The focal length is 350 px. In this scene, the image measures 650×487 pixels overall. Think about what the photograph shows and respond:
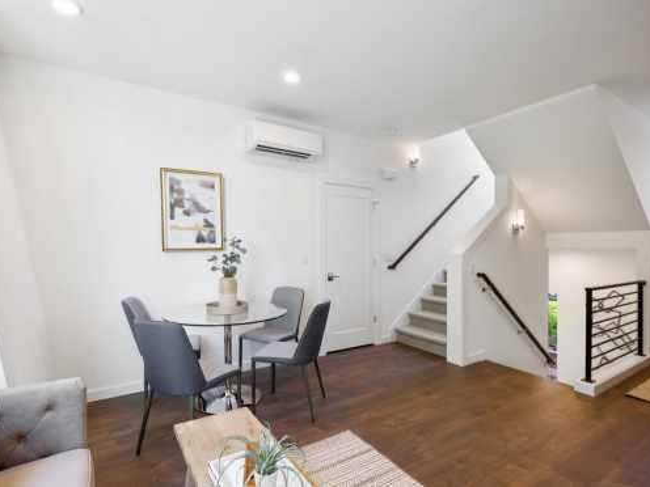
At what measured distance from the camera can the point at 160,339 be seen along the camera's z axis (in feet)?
6.61

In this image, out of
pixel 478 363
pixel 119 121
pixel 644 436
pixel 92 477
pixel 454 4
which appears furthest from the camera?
pixel 478 363

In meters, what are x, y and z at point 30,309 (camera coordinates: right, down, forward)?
(-2.03, 0.46, 2.38)

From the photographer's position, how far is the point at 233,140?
3.48 meters

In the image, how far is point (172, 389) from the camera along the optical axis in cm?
210

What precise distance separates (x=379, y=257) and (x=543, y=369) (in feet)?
9.42

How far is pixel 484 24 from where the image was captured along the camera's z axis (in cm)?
218

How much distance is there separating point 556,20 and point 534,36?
0.16 metres

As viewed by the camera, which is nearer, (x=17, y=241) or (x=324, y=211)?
(x=17, y=241)

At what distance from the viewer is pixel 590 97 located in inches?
121

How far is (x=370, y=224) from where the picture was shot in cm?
446

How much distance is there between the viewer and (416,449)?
223cm

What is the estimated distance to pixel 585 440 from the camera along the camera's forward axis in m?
2.34

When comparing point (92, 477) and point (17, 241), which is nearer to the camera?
point (92, 477)

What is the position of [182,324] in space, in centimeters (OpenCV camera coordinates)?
(-95, 54, 232)

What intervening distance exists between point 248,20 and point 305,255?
2375mm

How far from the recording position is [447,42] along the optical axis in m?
2.38

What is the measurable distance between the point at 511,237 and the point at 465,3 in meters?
3.19

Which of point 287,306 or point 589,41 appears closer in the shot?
point 589,41

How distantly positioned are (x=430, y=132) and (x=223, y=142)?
97.4 inches

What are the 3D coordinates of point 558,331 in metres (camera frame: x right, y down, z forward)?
(3.55, 1.34, 5.27)

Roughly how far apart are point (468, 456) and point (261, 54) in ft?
10.1

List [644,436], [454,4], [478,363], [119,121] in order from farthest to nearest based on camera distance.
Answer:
1. [478,363]
2. [119,121]
3. [644,436]
4. [454,4]
